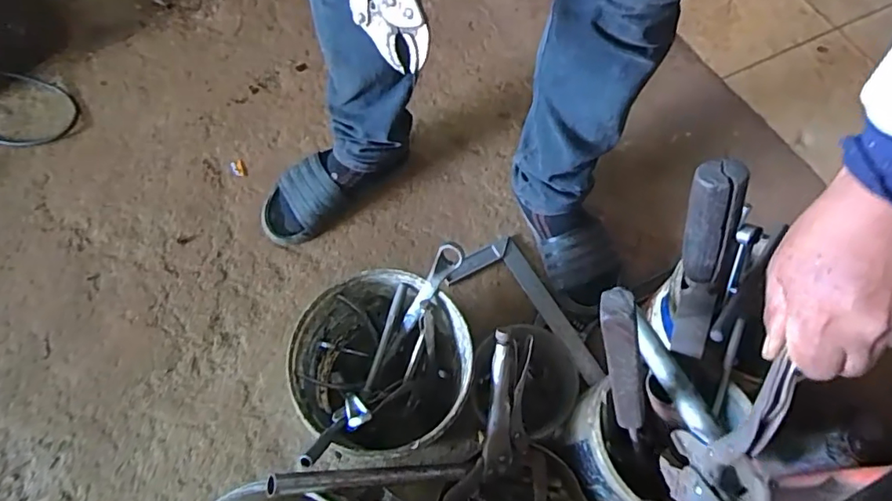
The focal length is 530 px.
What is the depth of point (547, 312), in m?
0.766
